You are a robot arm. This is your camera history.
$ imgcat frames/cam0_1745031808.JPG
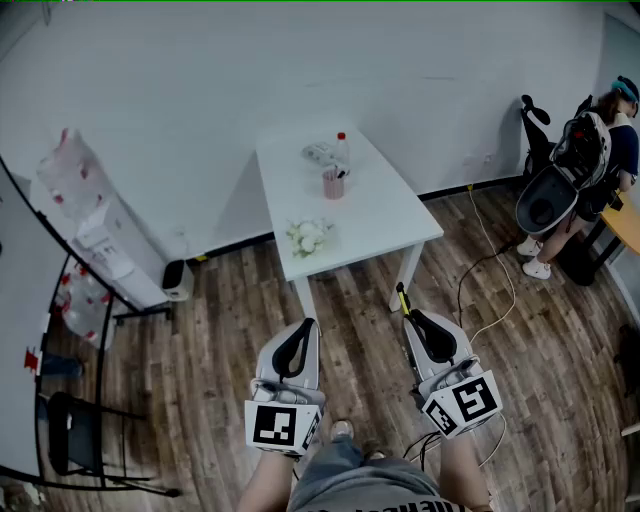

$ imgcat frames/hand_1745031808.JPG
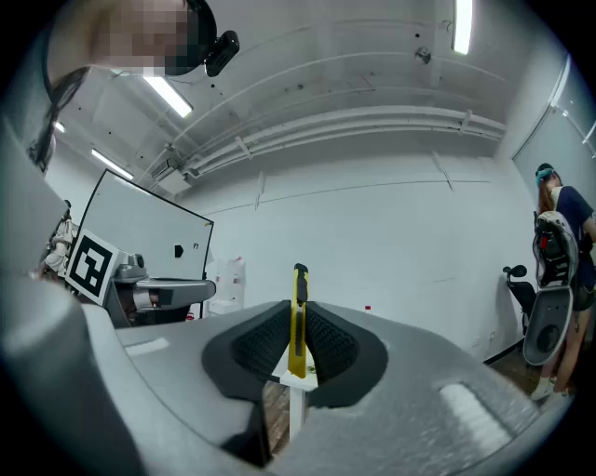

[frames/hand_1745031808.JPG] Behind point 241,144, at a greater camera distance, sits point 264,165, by 0.5 metres.
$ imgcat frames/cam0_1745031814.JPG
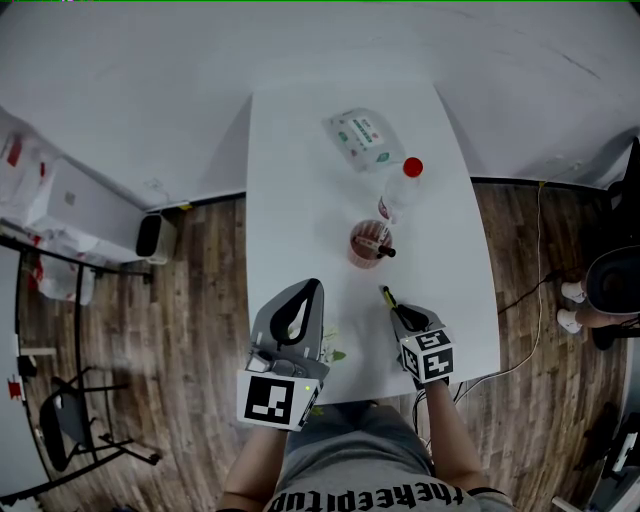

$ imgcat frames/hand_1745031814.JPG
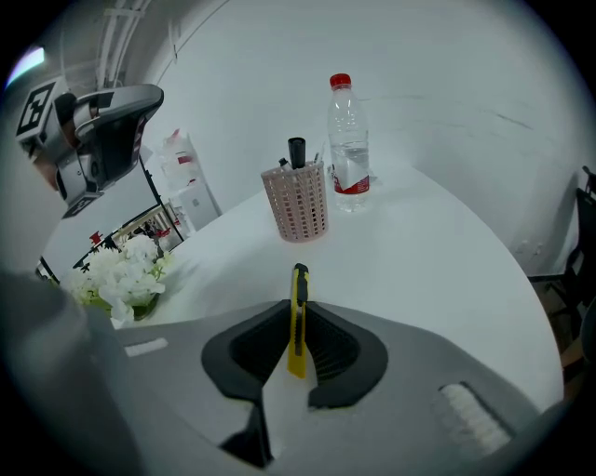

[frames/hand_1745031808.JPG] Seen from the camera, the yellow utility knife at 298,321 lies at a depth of 0.1 metres.
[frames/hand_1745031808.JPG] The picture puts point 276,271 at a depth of 1.4 metres.
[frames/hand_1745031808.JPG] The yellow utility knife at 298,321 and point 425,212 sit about 1.6 metres from each other.
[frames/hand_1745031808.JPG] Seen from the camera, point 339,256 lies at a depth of 1.3 metres.
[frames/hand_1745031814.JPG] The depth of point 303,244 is 0.2 metres.
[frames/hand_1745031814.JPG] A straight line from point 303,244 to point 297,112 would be 0.7 metres long.
